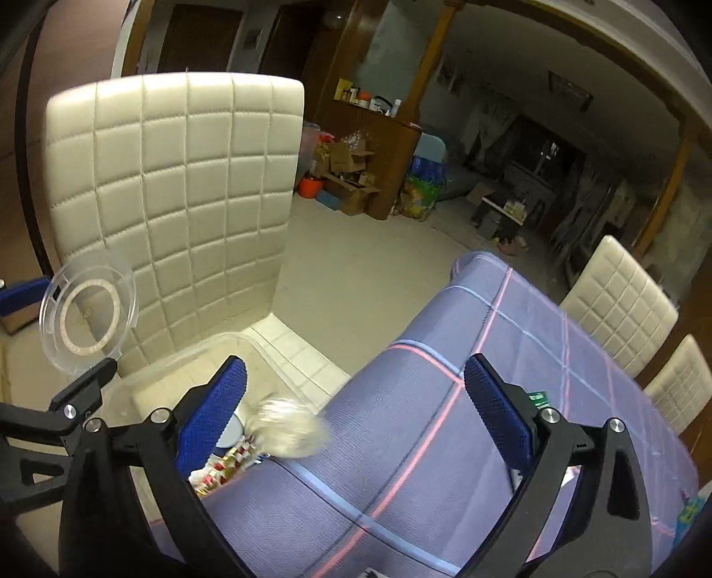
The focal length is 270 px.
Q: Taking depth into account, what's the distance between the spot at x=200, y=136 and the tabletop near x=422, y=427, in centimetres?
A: 40.5
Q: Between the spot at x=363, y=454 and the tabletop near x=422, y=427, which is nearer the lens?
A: spot at x=363, y=454
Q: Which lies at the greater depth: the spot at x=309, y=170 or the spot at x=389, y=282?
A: spot at x=309, y=170
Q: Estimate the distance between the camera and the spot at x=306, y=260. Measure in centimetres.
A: 161.7
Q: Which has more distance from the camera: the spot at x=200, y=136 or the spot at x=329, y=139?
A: spot at x=329, y=139
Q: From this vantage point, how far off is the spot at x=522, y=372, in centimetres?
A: 28.5
